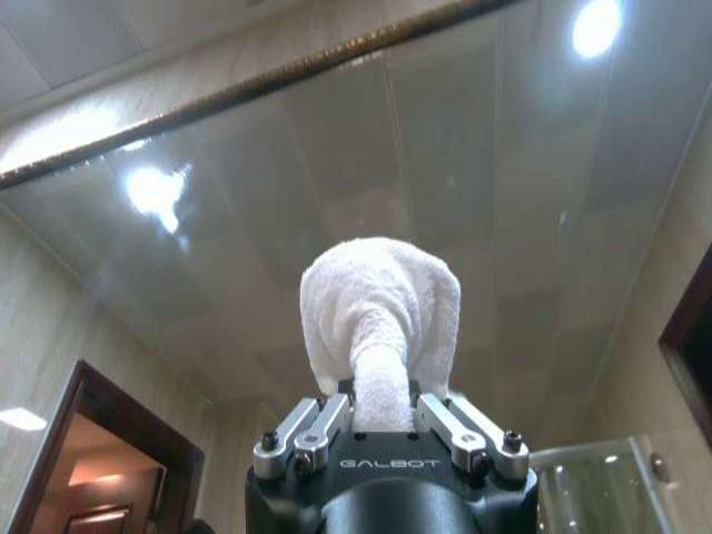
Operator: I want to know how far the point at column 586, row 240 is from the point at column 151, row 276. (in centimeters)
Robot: That's roughly 169 cm.
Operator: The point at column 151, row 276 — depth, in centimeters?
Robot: Close to 142 cm.
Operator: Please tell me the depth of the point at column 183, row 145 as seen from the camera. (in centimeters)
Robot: Around 109 cm.
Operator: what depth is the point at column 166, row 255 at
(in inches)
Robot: About 53 in.
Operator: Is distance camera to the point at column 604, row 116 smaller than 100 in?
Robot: yes
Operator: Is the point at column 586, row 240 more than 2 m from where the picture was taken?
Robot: no
